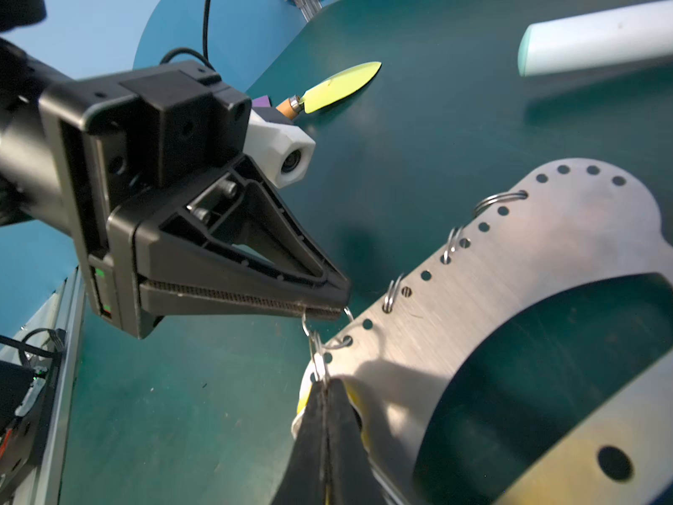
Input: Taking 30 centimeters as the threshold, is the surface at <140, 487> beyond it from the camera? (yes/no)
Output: No
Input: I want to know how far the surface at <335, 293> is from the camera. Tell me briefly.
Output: Roughly 12.2 centimeters from the viewpoint.
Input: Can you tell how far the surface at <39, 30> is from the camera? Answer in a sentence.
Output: The depth is 41.0 centimeters.
